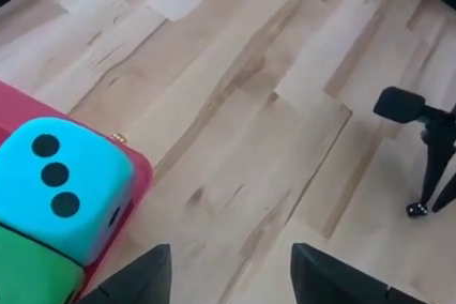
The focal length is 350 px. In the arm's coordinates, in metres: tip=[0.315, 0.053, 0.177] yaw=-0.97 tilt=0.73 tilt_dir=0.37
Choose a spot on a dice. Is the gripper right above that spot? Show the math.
Dice: pixel (55, 191)
Going straight down, the gripper lands at: (168, 299)
Error right in the image ~ -0.082 m
Error up in the image ~ 0.057 m
Image right, in the arm's axes = (cos(yaw), sin(yaw)) = (cos(-0.97), sin(-0.97)) = (0.565, -0.825)
Image up, in the arm's axes = (-sin(yaw), cos(yaw)) = (0.825, 0.565)
Move = error right * image right + error up * image up = -0.082 * (0.565, -0.825) + 0.057 * (0.825, 0.565) = (0.001, 0.100) m
Target = tip + move = (0.315, 0.053) + (0.001, 0.100) = (0.316, 0.153) m
Distance to move = sqrt(0.001**2 + 0.100**2) = 0.100 m
Lined up (within 0.02 m)? 0.100 >= 0.02, so no
